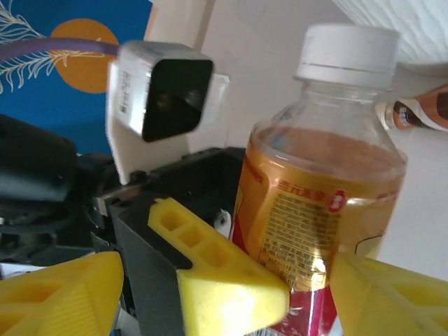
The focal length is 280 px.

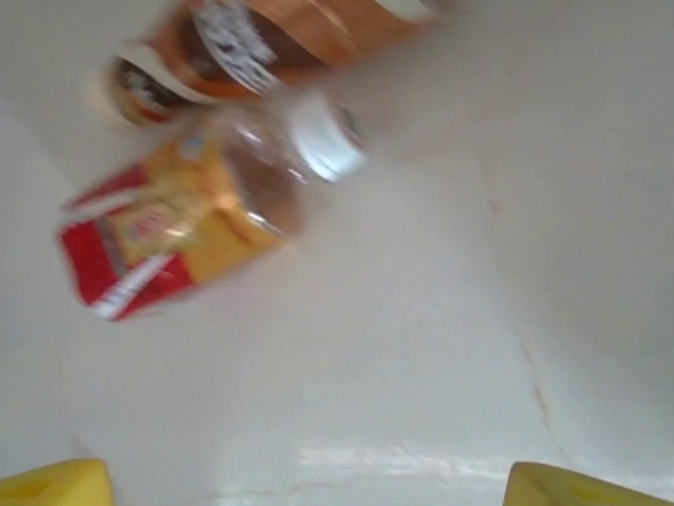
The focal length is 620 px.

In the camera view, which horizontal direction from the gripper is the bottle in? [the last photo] left
